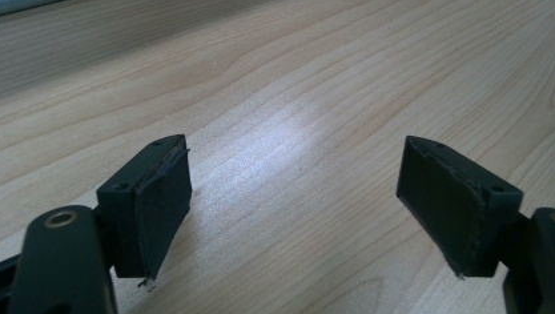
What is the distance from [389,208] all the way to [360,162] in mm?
26

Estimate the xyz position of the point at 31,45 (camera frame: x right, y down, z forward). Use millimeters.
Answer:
(-113, -51, 132)

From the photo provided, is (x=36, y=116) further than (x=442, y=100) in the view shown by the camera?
No

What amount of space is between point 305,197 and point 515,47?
0.210m

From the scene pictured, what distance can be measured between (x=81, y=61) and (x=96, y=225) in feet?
0.342

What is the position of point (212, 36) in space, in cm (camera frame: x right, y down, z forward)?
(-3.5, -6.6, 15.7)

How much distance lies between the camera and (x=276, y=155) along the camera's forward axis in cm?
13.6

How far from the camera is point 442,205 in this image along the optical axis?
0.262 ft

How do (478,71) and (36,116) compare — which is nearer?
(36,116)

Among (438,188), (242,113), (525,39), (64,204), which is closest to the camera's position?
(438,188)

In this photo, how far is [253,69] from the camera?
0.154 meters

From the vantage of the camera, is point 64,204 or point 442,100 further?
point 442,100

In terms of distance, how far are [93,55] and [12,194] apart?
0.232 ft

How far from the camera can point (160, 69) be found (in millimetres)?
142

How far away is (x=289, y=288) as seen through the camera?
0.114 m

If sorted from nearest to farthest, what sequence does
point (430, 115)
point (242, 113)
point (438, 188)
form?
1. point (438, 188)
2. point (242, 113)
3. point (430, 115)

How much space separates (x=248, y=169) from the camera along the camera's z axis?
130mm

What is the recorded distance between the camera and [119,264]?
0.233ft

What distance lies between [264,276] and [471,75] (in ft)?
0.606

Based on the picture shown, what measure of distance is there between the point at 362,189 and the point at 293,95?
60mm

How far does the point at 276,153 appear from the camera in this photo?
0.448 feet

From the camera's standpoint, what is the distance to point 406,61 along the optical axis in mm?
182

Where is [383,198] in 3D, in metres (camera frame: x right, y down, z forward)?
(0.051, 0.020, 0.139)
